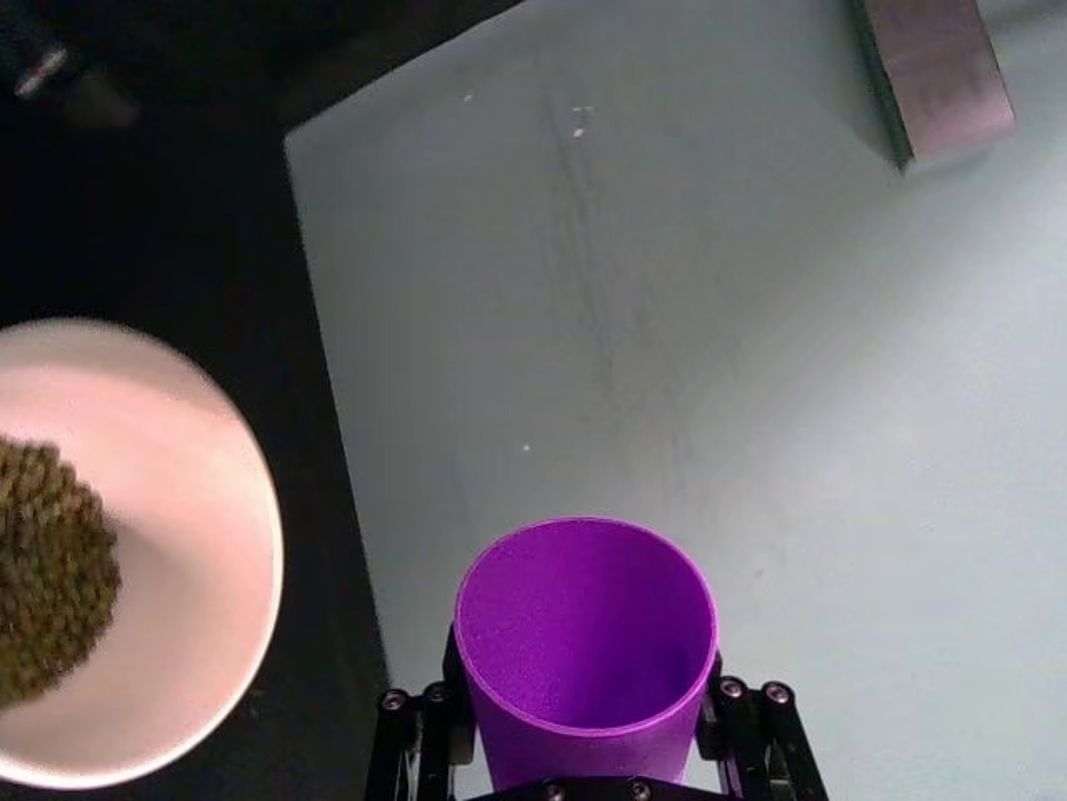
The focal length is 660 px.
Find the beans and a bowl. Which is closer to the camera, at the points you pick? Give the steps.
Beans: pixel (42, 569), depth ≈ 22.6 cm
Bowl: pixel (185, 503), depth ≈ 25.7 cm
Comparison: 22.6 < 25.7
Answer: beans
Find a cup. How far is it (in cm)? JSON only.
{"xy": [584, 626], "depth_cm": 16.2}
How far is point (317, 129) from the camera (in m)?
0.83
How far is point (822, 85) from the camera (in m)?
0.67
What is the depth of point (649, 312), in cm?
70.3
